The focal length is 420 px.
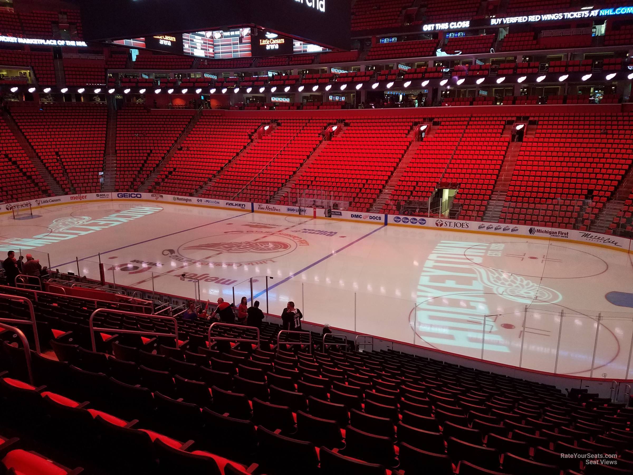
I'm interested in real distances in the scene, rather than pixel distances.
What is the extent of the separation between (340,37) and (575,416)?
8237 mm

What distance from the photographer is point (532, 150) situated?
25.7 meters

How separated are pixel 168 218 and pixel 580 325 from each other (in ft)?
76.7

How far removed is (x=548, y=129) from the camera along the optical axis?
26.9 meters

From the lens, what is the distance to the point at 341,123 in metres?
34.8

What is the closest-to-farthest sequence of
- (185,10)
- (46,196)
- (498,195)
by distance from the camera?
(185,10) → (498,195) → (46,196)

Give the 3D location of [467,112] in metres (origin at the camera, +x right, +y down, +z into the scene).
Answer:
(11.28, -9.35, 31.25)

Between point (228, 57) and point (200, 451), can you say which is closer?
point (200, 451)

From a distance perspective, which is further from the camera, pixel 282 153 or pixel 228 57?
pixel 282 153

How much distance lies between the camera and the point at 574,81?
88.2 ft

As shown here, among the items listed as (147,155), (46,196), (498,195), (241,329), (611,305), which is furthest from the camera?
(147,155)

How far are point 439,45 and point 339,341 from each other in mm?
33129

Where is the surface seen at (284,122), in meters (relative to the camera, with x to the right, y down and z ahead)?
(-2.83, -10.36, 37.53)

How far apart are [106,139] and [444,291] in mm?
35911

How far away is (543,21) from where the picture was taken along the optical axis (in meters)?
30.0

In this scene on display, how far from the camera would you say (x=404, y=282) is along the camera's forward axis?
14.8 m

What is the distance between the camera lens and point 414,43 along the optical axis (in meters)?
36.3

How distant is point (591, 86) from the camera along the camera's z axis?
101 ft

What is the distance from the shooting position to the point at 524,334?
955 centimetres

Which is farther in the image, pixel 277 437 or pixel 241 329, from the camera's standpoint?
pixel 241 329

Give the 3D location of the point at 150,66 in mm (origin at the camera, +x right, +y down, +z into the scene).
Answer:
(-17044, -17561, 43062)

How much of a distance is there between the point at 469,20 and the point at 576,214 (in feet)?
67.9

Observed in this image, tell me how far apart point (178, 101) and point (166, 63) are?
12.7 feet
